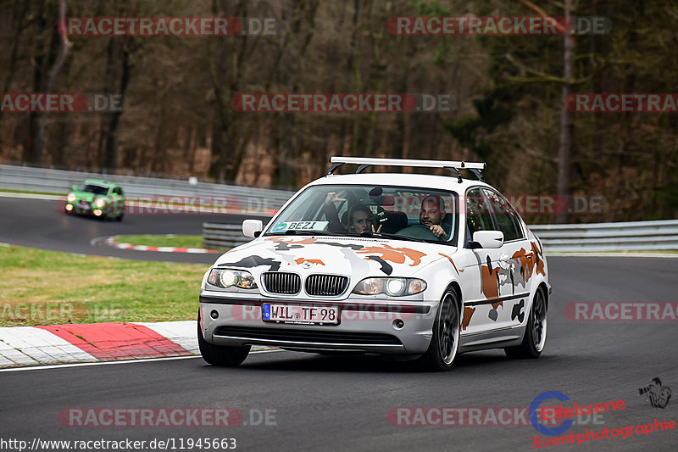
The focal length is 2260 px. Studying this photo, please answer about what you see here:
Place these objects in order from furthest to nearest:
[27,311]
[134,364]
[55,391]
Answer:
[27,311], [134,364], [55,391]

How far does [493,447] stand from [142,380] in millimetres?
4994

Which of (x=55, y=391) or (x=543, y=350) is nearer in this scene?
(x=55, y=391)

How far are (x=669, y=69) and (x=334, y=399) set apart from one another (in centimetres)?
5819

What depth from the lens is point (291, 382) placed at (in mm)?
16500

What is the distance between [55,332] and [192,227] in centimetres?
5878

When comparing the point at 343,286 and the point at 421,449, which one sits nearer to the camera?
the point at 421,449

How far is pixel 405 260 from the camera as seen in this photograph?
1762 cm

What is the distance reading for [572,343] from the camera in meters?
24.5

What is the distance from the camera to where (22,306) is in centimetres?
2808

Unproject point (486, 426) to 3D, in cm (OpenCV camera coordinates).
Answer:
(87, 118, 1330)

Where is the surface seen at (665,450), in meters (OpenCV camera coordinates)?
(1.79, 1.23, 12.34)

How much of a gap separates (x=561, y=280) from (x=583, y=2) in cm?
3826

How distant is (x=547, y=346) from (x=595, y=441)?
11.6 m

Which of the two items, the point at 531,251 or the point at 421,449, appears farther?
the point at 531,251

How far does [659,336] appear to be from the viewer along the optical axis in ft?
83.4

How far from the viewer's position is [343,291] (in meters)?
17.2

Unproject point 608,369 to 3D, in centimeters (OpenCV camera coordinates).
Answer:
(229, 122, 1920)

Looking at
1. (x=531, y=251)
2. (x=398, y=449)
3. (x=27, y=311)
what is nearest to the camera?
(x=398, y=449)

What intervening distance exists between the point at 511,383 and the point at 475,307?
80.9 inches

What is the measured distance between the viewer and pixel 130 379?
16656mm

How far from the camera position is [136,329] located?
21687mm

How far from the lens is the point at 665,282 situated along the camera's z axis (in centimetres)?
3956
